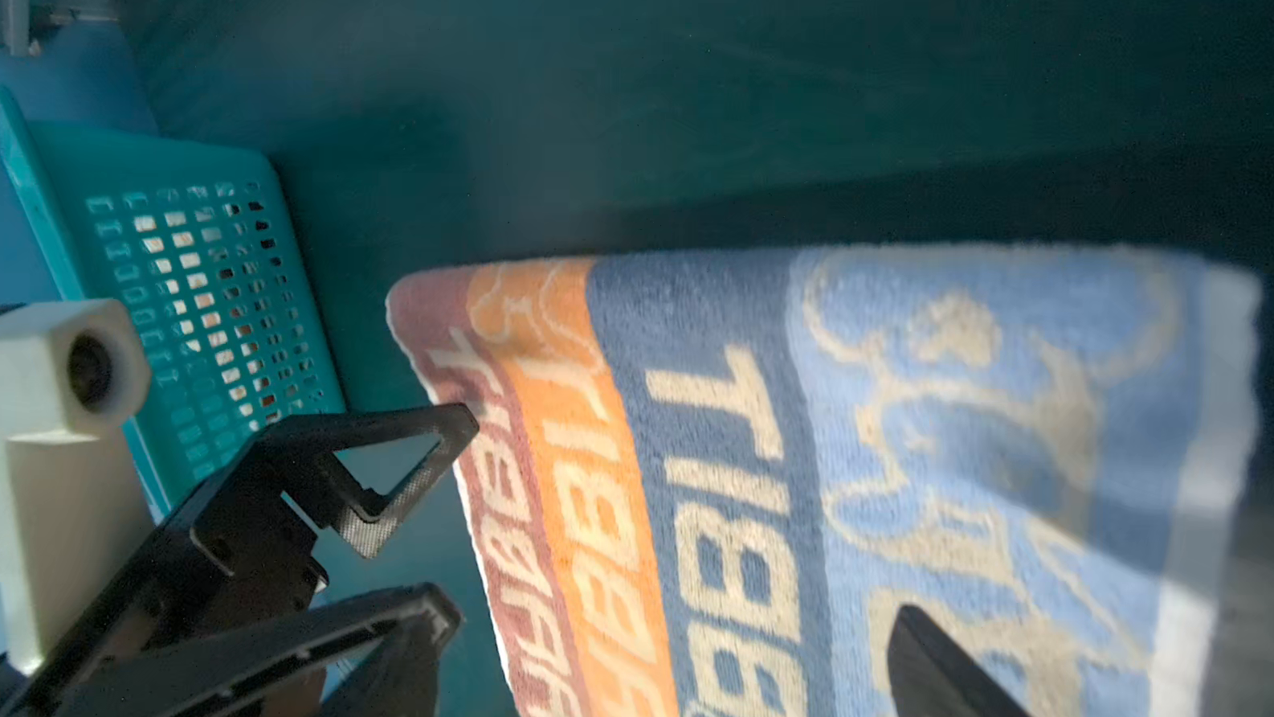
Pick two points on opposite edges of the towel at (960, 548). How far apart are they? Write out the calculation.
Physical size ≈ 25.4 cm
Edge pixels: (476, 553), (1226, 546)
Size in the image = √((1226 - 476)² + (553 - 546)²) = 750 px
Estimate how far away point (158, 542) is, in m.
0.178
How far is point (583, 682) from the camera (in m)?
0.237
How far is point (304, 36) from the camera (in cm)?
25.9
